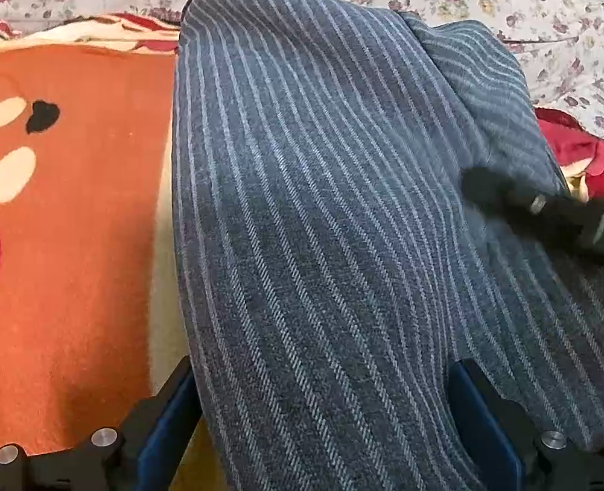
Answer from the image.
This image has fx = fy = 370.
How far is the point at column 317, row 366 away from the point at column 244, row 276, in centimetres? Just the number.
3.0

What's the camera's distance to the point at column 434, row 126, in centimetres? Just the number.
14.5

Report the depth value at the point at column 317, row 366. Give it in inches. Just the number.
3.4

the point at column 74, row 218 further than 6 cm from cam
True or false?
True.

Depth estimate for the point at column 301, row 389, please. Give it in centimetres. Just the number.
8.3

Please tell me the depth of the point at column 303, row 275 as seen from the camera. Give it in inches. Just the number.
3.8

